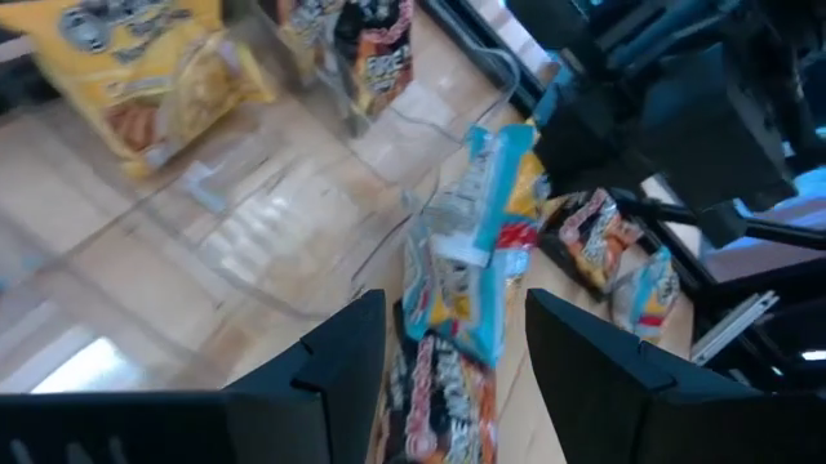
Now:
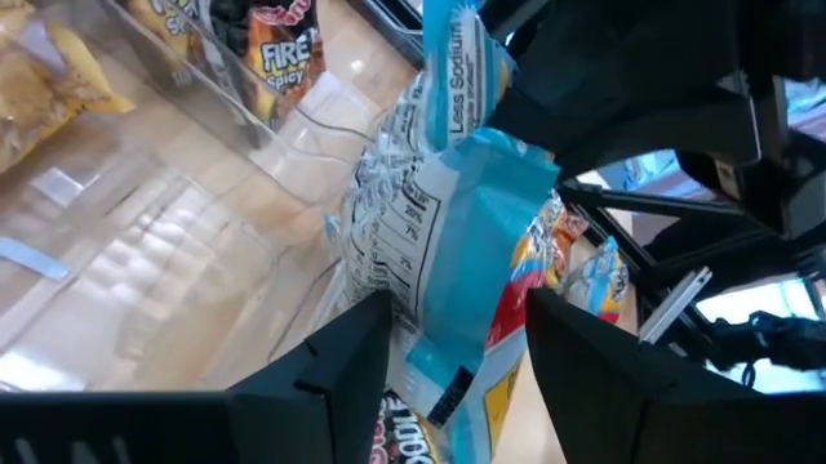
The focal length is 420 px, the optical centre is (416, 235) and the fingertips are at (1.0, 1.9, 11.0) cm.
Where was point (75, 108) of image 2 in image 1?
[239, 97]
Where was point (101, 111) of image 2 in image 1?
[254, 100]
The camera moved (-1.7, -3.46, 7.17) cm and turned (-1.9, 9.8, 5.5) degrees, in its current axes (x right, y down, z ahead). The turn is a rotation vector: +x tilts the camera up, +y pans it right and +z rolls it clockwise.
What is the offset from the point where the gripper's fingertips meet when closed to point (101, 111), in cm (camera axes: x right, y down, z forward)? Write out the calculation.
In image 1: (254, 100)
Lens distortion: too large to triangulate
Depth ≈ 25.1 cm
Right of the camera ≈ -19.2 cm
Down from the camera ≈ -7.6 cm
Offset = (right, down, depth) - fingertips = (-19.2, -7.6, 25.1) - (1.0, 1.9, 11.0) = (-20.2, -9.5, 14.1) cm
Would the fingertips close on that exact spot? no
